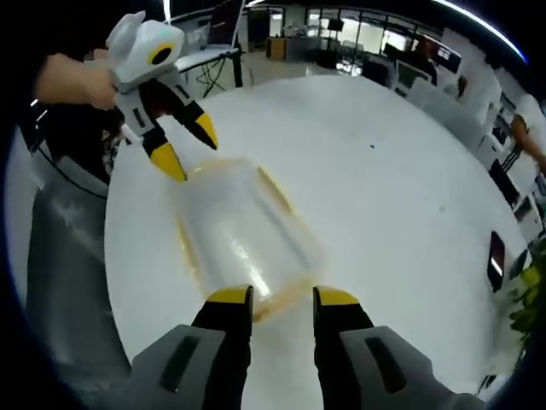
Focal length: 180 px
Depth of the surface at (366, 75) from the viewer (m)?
Approximately 3.100 m.
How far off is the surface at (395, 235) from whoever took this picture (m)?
Approximately 0.231 m.
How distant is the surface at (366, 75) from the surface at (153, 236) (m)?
Approximately 4.866 m.
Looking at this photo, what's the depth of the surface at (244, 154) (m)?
Approximately 0.325 m.
